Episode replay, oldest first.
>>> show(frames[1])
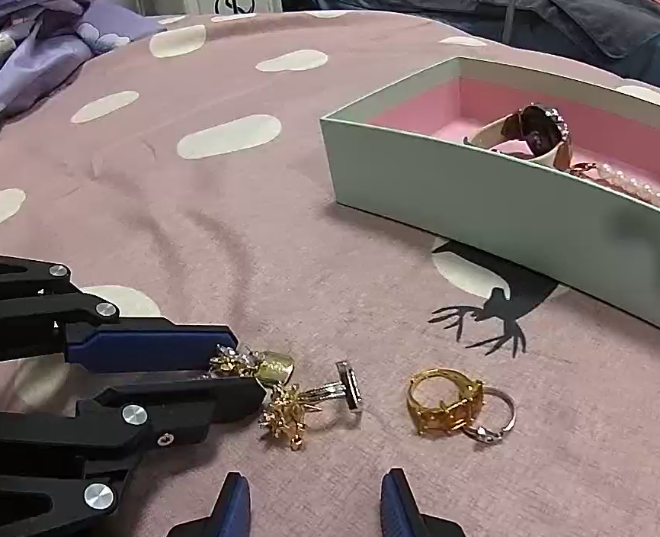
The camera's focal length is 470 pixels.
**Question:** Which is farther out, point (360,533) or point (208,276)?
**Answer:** point (208,276)

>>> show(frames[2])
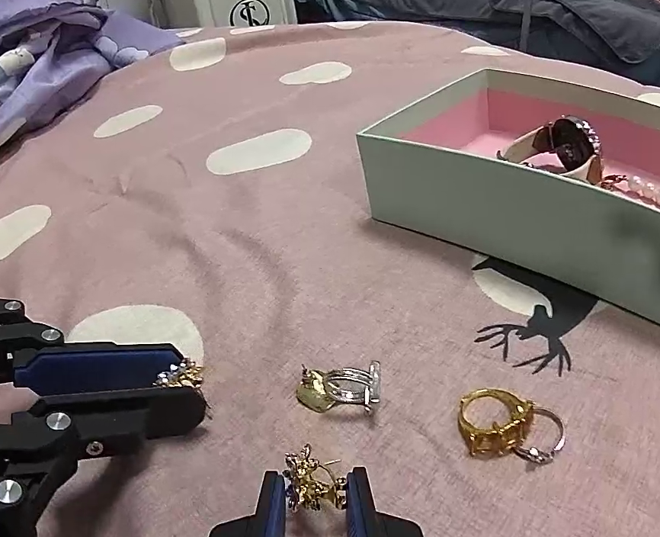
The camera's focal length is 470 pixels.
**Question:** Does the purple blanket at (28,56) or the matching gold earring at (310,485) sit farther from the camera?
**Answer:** purple blanket

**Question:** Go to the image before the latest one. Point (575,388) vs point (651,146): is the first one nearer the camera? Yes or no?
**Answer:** yes

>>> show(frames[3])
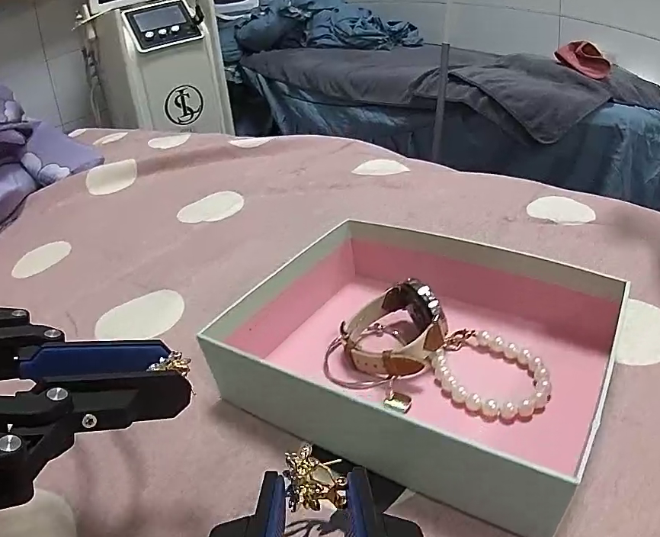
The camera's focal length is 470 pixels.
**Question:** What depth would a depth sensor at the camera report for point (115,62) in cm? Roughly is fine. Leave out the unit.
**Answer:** 130

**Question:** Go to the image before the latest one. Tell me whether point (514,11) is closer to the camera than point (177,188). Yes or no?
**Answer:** no

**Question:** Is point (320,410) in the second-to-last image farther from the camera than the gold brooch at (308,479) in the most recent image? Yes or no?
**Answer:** yes

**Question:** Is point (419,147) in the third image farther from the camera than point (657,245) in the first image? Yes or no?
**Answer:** yes

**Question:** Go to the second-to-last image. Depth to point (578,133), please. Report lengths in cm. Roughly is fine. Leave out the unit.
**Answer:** 23

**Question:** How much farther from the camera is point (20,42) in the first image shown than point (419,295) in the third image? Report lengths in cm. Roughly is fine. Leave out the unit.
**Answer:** 19

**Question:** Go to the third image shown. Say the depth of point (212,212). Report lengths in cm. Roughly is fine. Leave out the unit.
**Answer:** 48

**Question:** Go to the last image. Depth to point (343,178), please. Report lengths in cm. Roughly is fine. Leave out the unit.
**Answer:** 51

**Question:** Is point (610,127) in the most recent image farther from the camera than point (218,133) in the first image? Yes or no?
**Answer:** yes

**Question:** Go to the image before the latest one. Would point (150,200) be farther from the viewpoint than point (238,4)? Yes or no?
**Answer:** no

